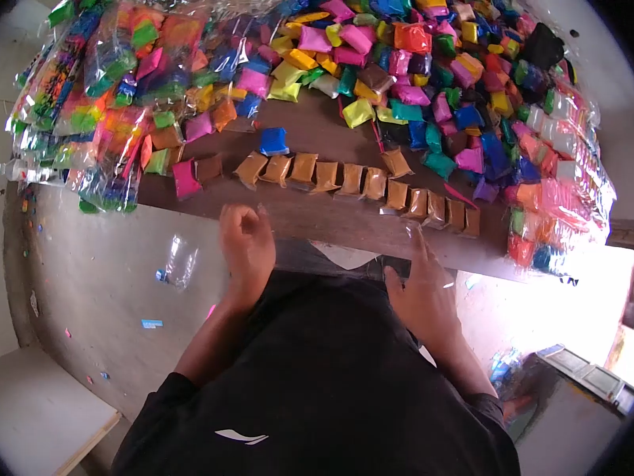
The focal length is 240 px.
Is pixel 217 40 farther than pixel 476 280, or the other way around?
pixel 476 280

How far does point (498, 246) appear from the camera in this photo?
44.8 centimetres

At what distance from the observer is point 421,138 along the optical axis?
1.351 ft

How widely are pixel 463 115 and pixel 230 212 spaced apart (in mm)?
470

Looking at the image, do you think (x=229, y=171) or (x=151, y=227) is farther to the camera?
(x=151, y=227)

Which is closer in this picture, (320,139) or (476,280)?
(320,139)

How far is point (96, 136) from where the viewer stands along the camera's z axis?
30.1 centimetres

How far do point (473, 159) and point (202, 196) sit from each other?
546 mm

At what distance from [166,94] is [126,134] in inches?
5.14

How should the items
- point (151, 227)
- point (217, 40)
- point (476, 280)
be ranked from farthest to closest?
point (476, 280), point (151, 227), point (217, 40)

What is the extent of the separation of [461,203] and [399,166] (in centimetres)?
15.6

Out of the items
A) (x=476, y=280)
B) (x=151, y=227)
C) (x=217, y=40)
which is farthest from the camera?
(x=476, y=280)

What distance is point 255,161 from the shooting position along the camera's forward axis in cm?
40.2

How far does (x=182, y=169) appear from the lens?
40.8 centimetres

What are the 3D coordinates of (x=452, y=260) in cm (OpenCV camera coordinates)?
(28.9, 4.7, 46.0)

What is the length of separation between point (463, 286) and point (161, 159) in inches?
55.68

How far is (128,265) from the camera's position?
105.0 centimetres

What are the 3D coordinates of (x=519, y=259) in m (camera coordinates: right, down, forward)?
(0.457, 0.048, 0.403)

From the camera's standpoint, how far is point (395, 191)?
0.42 metres

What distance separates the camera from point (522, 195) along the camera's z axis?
1.250 ft

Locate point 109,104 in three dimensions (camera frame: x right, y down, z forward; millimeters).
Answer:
(-395, -260, 284)

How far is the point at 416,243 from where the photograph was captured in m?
0.34

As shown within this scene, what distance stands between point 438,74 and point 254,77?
37.0 cm
